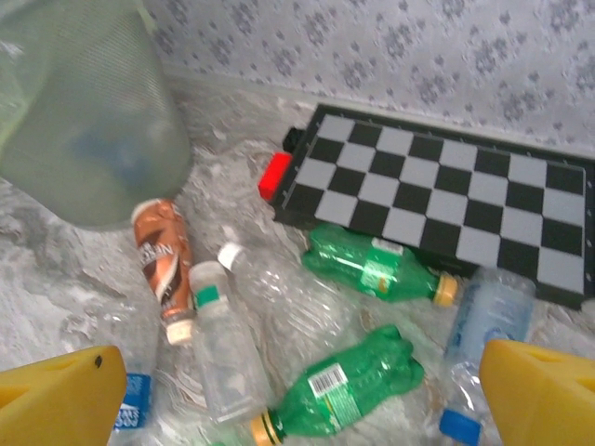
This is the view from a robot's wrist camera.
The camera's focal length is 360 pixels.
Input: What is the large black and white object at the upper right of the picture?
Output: A checkered game board
Input: Now determine: point column 224, row 134 or point column 471, row 61, which is farther from the camera? Answer in a sentence.
Output: That's point column 224, row 134.
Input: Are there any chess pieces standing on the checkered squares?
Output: No, the checkered squares are empty.
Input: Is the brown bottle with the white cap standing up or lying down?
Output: Lying down
Input: Is point column 421, row 146 in front of point column 80, row 163, as seen from the camera? Answer yes or no.
Output: No.
Input: Which is farther from the spot the photo was taken from, the point located at column 56, row 269 or point column 519, row 219? Answer in a sentence.
Output: I'd go with the point located at column 56, row 269.
